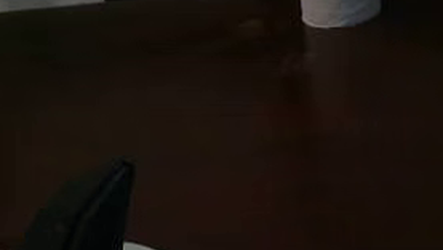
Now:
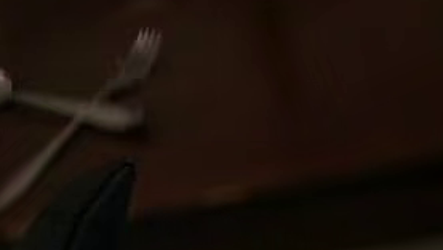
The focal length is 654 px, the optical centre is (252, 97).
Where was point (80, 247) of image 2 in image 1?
on the gripper
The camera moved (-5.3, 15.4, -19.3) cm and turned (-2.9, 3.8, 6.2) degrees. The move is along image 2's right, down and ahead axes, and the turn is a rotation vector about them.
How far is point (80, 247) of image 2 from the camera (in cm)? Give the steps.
Match in image 1: it moves with the camera, so can't triangulate
Estimated depth ~ 8.3 cm
